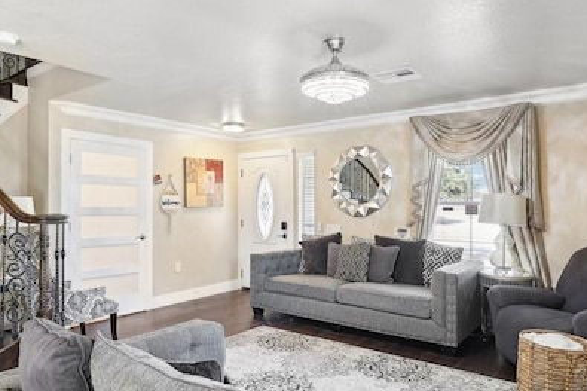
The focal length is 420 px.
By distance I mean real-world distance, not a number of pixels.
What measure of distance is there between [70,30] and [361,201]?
368cm

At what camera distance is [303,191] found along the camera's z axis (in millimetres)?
5952

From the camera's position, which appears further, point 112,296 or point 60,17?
point 112,296

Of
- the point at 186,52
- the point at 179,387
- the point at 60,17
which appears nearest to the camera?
the point at 179,387

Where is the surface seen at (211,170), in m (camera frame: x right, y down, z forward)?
(-1.18, -0.36, 6.14)

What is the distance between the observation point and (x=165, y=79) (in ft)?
12.1

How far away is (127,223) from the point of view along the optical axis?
16.7 ft

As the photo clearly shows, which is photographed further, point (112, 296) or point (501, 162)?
point (112, 296)

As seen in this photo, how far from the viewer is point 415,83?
3781 mm

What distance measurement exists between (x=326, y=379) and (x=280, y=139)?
375 centimetres

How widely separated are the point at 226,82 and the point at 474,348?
3.26 meters

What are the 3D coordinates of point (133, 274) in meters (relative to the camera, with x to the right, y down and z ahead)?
(-1.93, 0.95, 5.13)

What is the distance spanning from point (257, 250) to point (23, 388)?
4.92 metres

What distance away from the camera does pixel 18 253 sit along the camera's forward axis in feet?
10.3

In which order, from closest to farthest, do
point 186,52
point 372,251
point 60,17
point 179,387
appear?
point 179,387, point 60,17, point 186,52, point 372,251

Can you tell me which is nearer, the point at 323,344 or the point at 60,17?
the point at 60,17

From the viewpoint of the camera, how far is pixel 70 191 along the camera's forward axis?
4565 mm

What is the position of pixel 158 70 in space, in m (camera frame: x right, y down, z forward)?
(-1.09, -1.01, 3.44)

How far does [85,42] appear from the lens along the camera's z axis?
283 centimetres

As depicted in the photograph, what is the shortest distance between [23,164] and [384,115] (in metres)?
4.08

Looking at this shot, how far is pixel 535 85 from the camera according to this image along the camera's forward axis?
3832 mm

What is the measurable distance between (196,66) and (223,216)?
3322mm

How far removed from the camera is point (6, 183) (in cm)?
442
